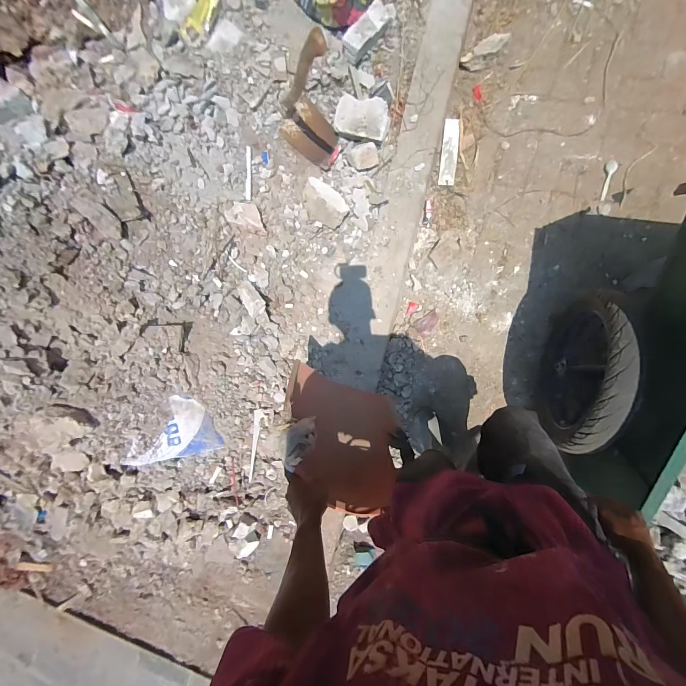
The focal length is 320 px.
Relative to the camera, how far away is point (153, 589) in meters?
1.72

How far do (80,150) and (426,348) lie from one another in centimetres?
145.2

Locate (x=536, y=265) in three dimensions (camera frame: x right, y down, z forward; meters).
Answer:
(0.739, -0.295, 1.218)

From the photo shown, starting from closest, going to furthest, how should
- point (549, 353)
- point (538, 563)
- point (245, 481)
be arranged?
1. point (538, 563)
2. point (549, 353)
3. point (245, 481)

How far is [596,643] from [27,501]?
2.17 metres

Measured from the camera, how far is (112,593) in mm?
1830

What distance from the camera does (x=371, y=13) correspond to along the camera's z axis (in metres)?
1.21

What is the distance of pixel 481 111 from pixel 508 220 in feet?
1.46

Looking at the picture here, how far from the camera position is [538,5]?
1.21 meters

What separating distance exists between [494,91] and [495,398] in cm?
119.3

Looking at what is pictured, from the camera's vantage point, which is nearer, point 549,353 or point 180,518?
point 549,353

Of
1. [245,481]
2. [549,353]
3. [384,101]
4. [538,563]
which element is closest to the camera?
[538,563]

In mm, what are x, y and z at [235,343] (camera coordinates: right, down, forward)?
(-415, 4, 1265)

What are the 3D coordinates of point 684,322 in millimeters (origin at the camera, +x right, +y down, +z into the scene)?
(752, -44, 690)

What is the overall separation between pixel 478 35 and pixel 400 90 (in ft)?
1.31

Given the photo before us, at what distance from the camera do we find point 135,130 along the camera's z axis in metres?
1.19

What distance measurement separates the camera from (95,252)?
118.3cm

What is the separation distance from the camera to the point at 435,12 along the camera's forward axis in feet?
3.94

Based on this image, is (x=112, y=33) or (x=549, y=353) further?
(x=112, y=33)

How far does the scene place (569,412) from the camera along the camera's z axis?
3.256 feet

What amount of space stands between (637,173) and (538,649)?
5.047ft

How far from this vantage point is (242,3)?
4.152 ft

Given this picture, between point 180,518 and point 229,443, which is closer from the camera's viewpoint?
point 229,443
